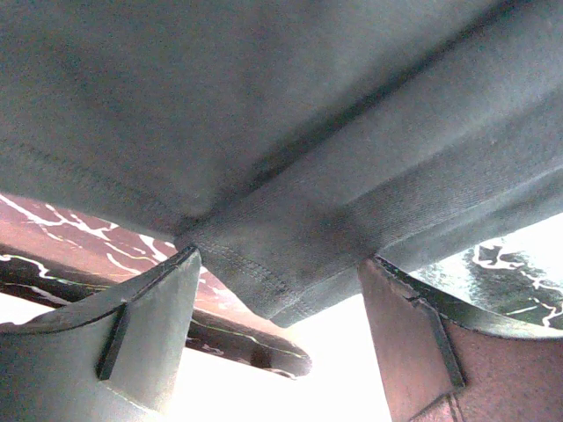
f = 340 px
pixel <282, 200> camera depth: 13 centimeters.
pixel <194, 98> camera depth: 11 centimeters.
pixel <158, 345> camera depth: 10 centimeters.
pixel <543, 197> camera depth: 12 centimeters.
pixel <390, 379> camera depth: 11 centimeters.
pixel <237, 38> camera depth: 9 centimeters.
